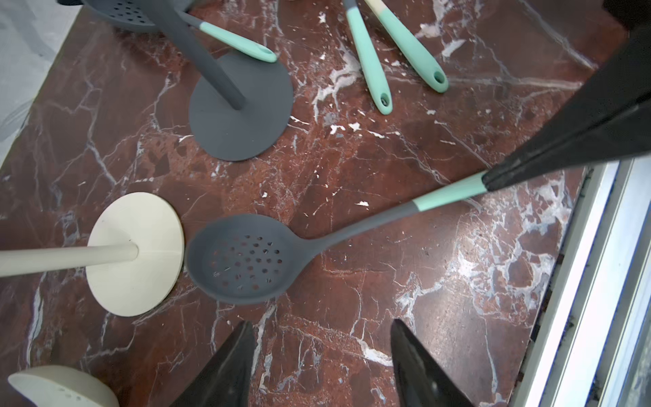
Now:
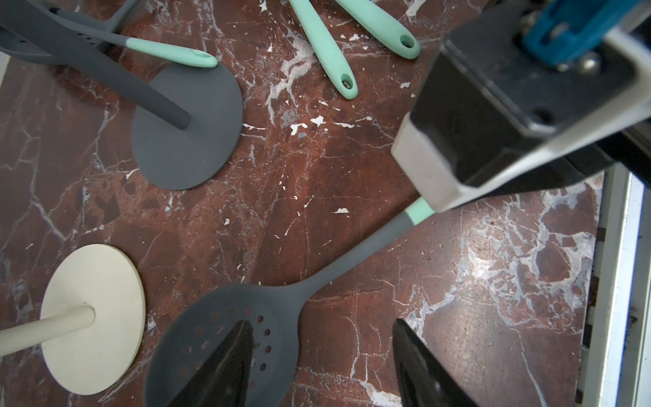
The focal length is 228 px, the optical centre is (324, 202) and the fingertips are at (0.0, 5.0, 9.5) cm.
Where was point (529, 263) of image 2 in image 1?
[502, 270]
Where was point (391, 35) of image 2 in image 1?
[426, 68]
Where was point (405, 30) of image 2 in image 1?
[438, 67]
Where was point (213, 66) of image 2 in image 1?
[272, 61]
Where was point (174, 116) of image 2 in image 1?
[232, 96]
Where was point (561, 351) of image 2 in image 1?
[514, 339]
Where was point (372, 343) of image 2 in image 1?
[371, 311]
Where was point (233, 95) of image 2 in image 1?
[285, 89]
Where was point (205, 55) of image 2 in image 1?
[267, 51]
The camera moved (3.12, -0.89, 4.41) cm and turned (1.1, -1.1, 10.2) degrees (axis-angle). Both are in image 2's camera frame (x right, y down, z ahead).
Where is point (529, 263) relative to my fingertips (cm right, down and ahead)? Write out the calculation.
Match in image 1: (502, 270)
Lens distortion: small, but non-square pixels can throw off triangulation
Depth: about 16.6 cm
Right of the camera: about 14.9 cm
Down from the camera: about 4.2 cm
Offset = (right, down, depth) - fingertips = (14.9, 4.2, 16.6) - (0.0, 5.0, 9.5) = (14.9, -0.8, 7.1) cm
Between the fingers? no
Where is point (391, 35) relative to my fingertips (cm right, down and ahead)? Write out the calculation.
Match in image 1: (426, 68)
Lens distortion: small
With the camera's turn undone = (426, 68) rotated by (-1.1, 1.1, -10.2) degrees = (405, 57)
Parallax in y = 57 - 35 = 22 px
Pixels from centre = 57 - 202 = -145 px
Depth = (focal length * move down - pixels from centre * move ahead) / parallax = (228 * (-0.89) - (-145) * 4.41) / 22 = (-202.92 - (-639.45)) / 22 = 436.53 / 22 = 19.8 cm
Right of the camera: about 5.8 cm
Down from the camera: about -13.6 cm
Offset = (right, down, depth) - fingertips = (5.8, -13.6, 19.8) - (0.0, 5.0, 9.5) = (5.8, -18.6, 10.3) cm
Between the fingers? no
